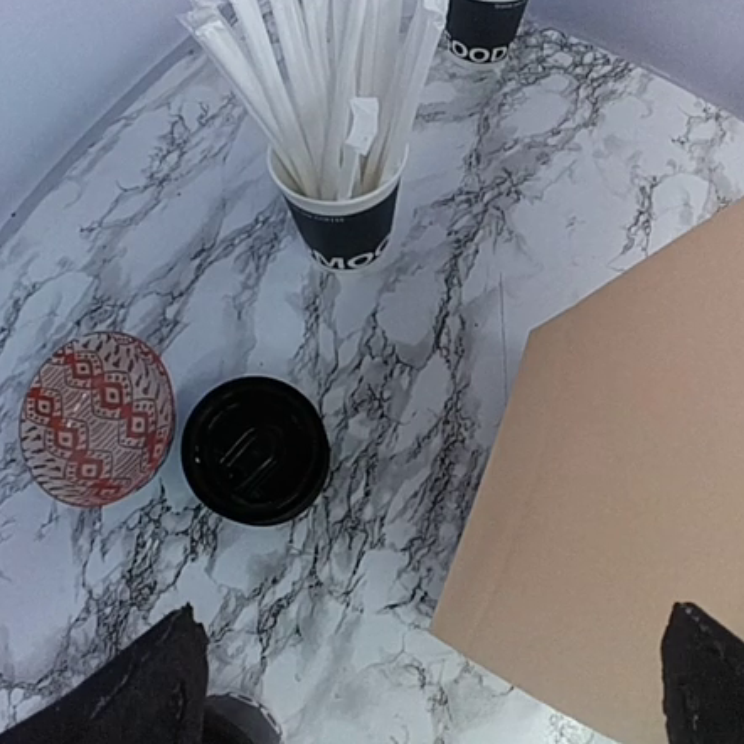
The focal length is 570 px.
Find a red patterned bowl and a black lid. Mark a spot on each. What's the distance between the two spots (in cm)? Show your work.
Red patterned bowl: pixel (98, 411), depth ≈ 36.1 cm
Black lid: pixel (255, 440), depth ≈ 34.0 cm
Offset across the image ≈ 13.0 cm
Depth offset = 36.1 - 34.0 = 2.1 cm
Straight-line distance = √(offset across the image² + depth offset²) = √(13.0² + 2.1²) = 13.2 cm
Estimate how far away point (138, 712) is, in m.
0.067
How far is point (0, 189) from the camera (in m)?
0.421
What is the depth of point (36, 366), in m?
0.382
